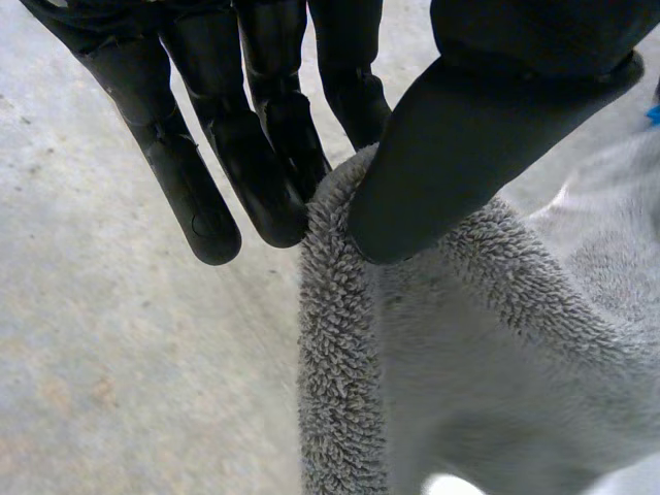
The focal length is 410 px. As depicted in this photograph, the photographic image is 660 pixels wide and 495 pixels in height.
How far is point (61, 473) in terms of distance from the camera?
0.58 meters

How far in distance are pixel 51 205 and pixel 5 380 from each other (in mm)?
271

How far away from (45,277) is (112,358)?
164mm

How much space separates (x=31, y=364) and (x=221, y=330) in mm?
277

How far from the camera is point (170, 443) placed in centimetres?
63.0

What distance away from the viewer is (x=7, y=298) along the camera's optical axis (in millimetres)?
608

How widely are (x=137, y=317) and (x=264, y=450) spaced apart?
0.30 meters

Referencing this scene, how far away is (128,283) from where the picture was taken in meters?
0.67

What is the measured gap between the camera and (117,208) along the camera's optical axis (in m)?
0.68

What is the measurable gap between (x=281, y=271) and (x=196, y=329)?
0.18 meters

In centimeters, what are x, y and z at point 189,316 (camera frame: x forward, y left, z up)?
(68.2, 23.9, -11.0)

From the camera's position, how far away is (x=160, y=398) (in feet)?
2.10

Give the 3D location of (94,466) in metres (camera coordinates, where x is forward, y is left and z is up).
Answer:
(0.593, 0.350, -0.320)

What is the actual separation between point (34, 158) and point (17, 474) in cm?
48.0

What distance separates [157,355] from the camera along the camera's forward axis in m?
0.65

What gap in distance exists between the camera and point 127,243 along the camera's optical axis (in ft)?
2.22

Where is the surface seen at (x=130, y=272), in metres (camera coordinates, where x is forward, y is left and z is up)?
(0.669, 0.333, -0.036)

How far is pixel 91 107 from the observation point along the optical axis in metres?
0.70
